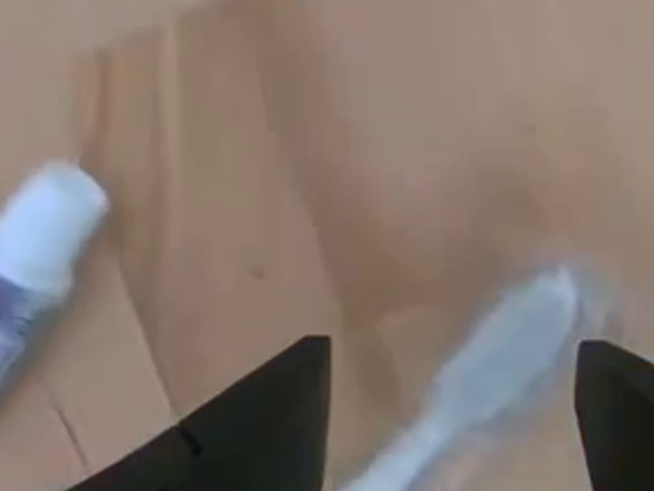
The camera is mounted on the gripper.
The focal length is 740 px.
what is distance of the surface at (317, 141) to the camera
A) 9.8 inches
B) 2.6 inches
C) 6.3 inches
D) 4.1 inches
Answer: C
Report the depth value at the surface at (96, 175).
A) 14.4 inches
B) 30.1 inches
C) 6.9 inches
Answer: C
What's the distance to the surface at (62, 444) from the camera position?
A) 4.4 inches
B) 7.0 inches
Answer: B
